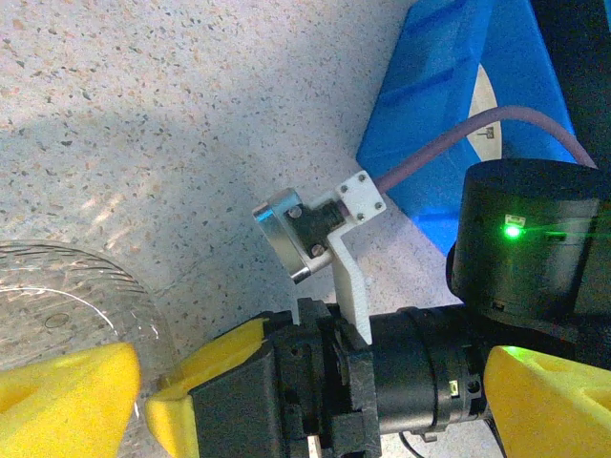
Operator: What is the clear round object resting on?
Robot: It is resting on a pale speckled surface.
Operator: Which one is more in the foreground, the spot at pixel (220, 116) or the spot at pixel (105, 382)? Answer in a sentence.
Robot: From the camera's viewpoint, the closer of the spot at pixel (220, 116) and the spot at pixel (105, 382) is the spot at pixel (105, 382).
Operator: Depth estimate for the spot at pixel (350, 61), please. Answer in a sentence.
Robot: From the lens, the spot at pixel (350, 61) is about 32.2 centimetres away.
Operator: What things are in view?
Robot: A black robot arm with a green light, yellow gripper fingers, a clear round dish-like object, a blue box-like object, a purplish cable and a speckled surface are in view.
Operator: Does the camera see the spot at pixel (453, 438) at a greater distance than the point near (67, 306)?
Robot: yes
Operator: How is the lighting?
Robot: Bright, with some reflections and shadows.
